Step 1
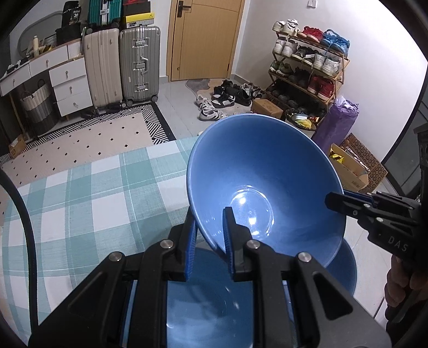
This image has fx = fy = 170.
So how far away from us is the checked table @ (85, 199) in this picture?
Depth: 0.35 m.
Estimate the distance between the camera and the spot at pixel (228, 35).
Looks like 2.13 m.
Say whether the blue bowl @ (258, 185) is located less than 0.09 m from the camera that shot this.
No
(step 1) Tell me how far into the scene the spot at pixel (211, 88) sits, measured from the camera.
About 2.33 m.
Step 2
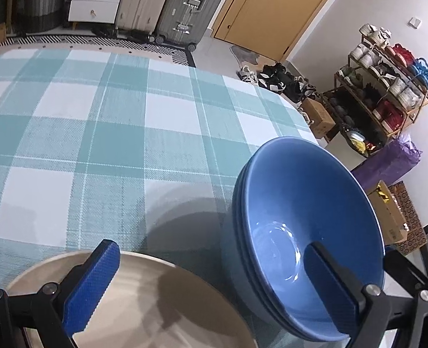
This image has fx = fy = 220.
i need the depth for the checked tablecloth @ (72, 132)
Looks like 0.21 m.
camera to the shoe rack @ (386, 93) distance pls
1.38 m from the camera.
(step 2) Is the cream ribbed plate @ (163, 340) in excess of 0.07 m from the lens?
Yes
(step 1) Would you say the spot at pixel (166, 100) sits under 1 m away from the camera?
No
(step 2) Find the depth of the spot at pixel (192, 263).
Roughly 0.19 m.
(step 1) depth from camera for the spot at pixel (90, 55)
1.00 m, roughly.
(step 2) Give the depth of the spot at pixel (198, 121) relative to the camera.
0.32 m.
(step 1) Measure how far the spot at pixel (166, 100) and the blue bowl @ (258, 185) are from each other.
Around 2.05 m.
